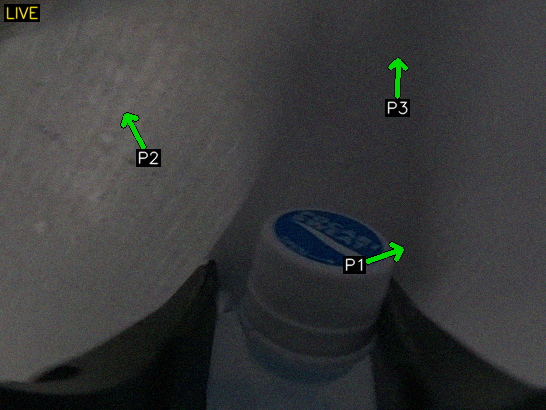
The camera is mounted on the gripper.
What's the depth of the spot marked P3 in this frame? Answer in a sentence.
The estimated depth of the spot marked P3 from the camera is 12.5 cm.
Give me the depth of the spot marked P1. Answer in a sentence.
The spot marked P1 lies at roughly 14.6 cm from the camera.
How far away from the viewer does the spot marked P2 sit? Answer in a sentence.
Along the camera's viewing axis, the spot marked P2 is 13.6 cm out.
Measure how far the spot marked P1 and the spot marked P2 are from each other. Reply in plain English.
Straight-line distance, the spot marked P1 to the spot marked P2: 8.2 cm.
